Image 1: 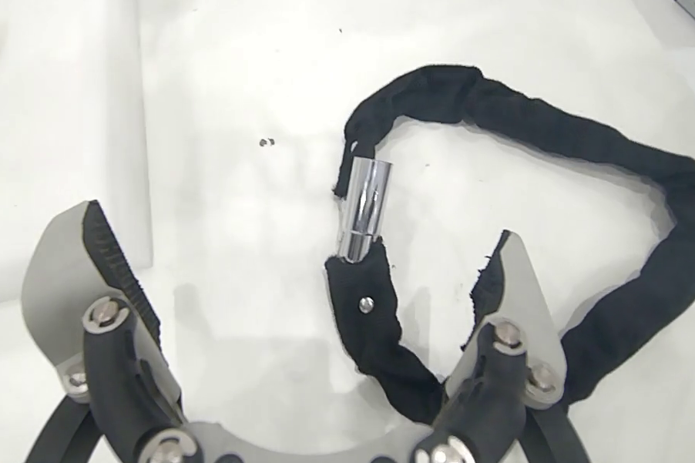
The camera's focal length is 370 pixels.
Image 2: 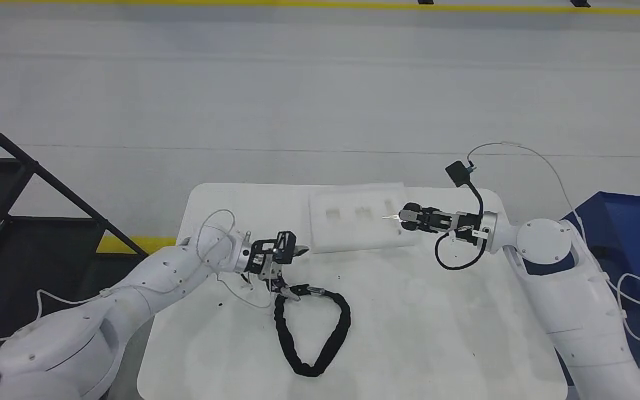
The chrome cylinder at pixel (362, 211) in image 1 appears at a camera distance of 16.8 centimeters.
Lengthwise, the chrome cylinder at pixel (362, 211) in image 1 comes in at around 4.9 centimeters.
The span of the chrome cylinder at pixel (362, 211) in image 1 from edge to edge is 2.0 centimeters.
